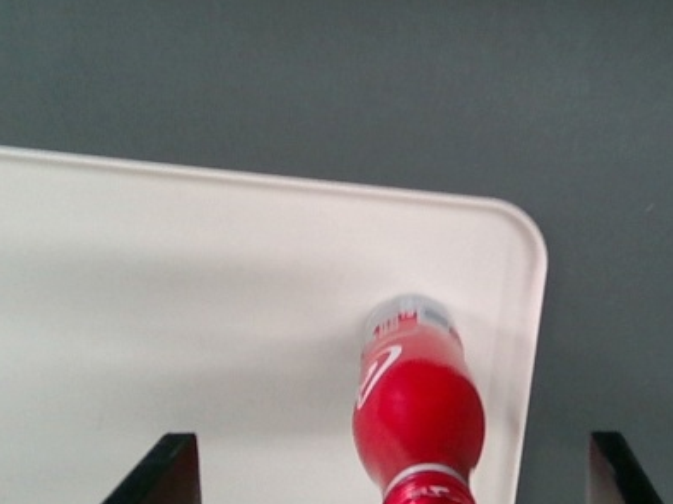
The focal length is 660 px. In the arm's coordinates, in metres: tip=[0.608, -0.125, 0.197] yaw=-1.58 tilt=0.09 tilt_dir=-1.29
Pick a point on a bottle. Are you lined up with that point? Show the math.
Bottle: pixel (421, 431)
Going straight down, the gripper lands at: (380, 282)
Gap right in the picture ≈ 0.010 m
Gap up in the picture ≈ -0.017 m
Picture right, in the arm's axes = (cos(yaw), sin(yaw)) = (cos(-1.58), sin(-1.58)) = (-0.009, -1.000)
Picture up, in the arm's axes = (-sin(yaw), cos(yaw)) = (1.000, -0.009)
Move = gap right × picture right + gap up × picture up = 0.010 × (-0.009, -1.000) + (-0.017) × (1.000, -0.009) = (-0.017, -0.010) m
Target = tip + move = (0.608, -0.125) + (-0.017, -0.010) = (0.591, -0.135) m
Distance to move = √((-0.017)² + (-0.010)²) = 0.01972 m
Lined up (within 0.02 m)? 0.01972 < 0.02, so yes
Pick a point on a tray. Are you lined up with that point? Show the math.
Tray: pixel (130, 320)
Going straight down, the gripper lands at: (380, 282)
Gap right in the picture ≈ -0.129 m
Gap up in the picture ≈ -0.015 m
Picture right, in the arm's axes = (cos(yaw), sin(yaw)) = (cos(-1.58), sin(-1.58)) = (-0.009, -1.000)
Picture up, in the arm's axes = (-sin(yaw), cos(yaw)) = (1.000, -0.009)
Move = gap right × picture right + gap up × picture up = -0.129 × (-0.009, -1.000) + (-0.015) × (1.000, -0.009) = (-0.014, 0.129) m
Target = tip + move = (0.608, -0.125) + (-0.014, 0.129) = (0.594, 0.004) m
Distance to move = √((-0.014)² + 0.129²) = 0.130 m
Lined up (within 0.02 m)? 0.130 ≥ 0.02, so no
